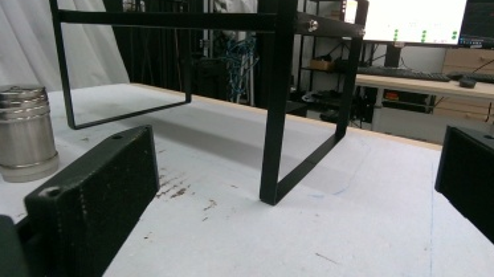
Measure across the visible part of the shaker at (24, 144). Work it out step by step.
True span ≈ 8.1 cm
Edge pixels: (14, 86), (31, 180)
Span in the image = √((31 - 14)² + (180 - 86)²) = 96 px
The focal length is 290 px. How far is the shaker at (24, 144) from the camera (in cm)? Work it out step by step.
Distance from the camera = focal length · true span / span in the image = 290 · 8.1 / 96 = 24.5 cm
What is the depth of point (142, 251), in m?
0.18
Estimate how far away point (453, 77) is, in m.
1.36
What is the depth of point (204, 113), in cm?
48.2
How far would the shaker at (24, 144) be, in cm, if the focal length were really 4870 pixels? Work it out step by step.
Distance from the camera = focal length · true span / span in the image = 4870 · 8.1 / 96 = 410.9 cm
